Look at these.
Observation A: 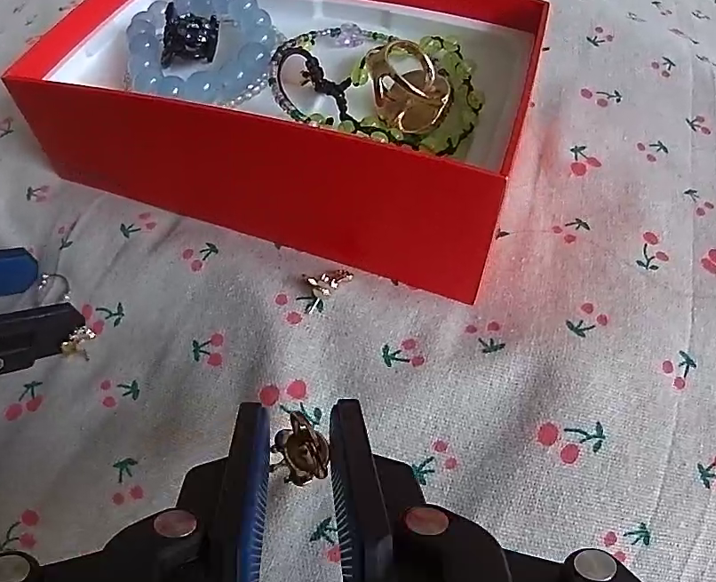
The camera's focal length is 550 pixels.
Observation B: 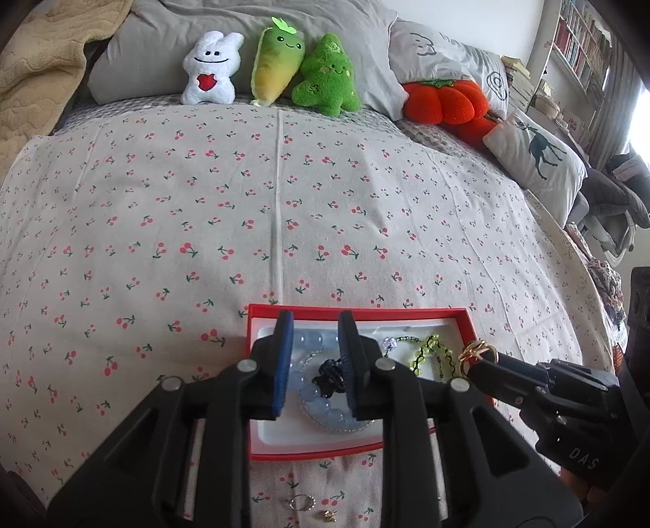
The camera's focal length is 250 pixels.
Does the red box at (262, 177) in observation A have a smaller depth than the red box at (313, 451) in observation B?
nope
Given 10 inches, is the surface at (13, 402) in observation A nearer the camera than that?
yep
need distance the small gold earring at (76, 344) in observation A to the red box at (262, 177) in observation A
3.3 inches
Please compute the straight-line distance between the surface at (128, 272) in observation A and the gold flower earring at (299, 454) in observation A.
3.8 inches
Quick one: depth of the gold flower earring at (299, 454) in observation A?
4.7 inches
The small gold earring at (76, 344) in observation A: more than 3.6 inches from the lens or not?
yep
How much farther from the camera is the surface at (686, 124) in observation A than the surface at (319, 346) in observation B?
1.9 inches
